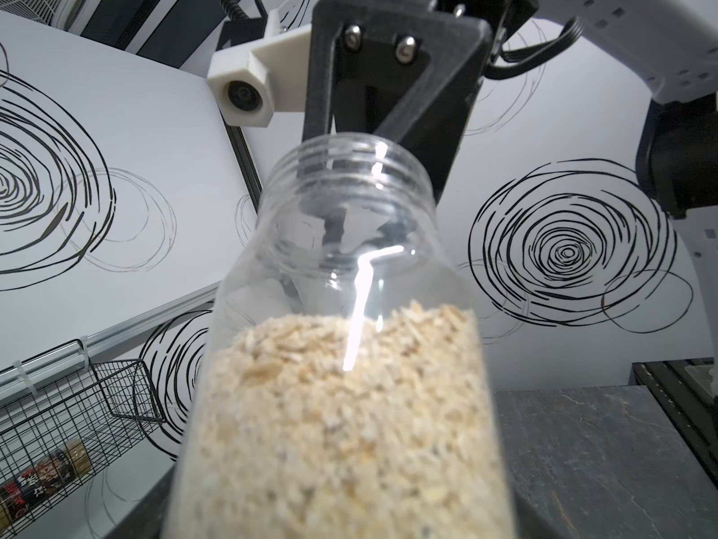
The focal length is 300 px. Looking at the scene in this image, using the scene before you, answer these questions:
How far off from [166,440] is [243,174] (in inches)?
24.85

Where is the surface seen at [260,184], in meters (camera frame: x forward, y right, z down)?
(0.851, -0.289, -0.230)

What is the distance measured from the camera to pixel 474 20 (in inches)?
4.20

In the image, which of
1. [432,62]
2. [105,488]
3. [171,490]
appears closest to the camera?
[171,490]

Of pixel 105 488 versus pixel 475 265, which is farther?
pixel 475 265

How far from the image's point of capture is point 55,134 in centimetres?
45.3

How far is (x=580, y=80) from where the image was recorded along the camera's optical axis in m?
0.56

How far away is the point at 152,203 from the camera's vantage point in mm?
574

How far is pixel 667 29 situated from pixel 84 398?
72.5 cm

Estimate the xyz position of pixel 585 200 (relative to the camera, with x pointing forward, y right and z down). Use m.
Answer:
(0.608, 0.417, -0.120)

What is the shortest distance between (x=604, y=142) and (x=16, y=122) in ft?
3.17

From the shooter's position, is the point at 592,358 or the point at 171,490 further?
the point at 592,358

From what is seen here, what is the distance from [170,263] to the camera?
580mm

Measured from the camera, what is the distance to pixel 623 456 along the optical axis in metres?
0.49

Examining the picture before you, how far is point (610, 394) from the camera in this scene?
23.86 inches

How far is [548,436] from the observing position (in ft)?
1.84

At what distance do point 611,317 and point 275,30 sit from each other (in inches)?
29.84

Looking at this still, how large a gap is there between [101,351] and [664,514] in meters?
0.79

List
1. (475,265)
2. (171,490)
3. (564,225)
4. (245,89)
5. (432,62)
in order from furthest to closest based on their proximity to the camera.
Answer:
(475,265), (564,225), (245,89), (432,62), (171,490)

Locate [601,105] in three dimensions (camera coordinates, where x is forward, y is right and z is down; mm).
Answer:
(563, 411, -262)

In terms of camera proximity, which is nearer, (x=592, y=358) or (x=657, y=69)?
(x=657, y=69)

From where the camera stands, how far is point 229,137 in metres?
0.81

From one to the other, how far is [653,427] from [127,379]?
0.85m
